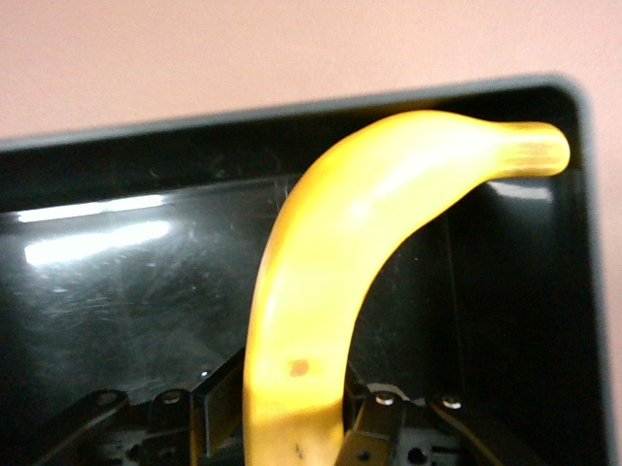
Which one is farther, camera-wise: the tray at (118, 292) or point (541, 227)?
the tray at (118, 292)

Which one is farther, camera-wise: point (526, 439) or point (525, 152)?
point (526, 439)

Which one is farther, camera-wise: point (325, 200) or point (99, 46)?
point (99, 46)

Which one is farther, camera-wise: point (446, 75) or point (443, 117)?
point (446, 75)

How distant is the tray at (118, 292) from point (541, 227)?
8.4 inches

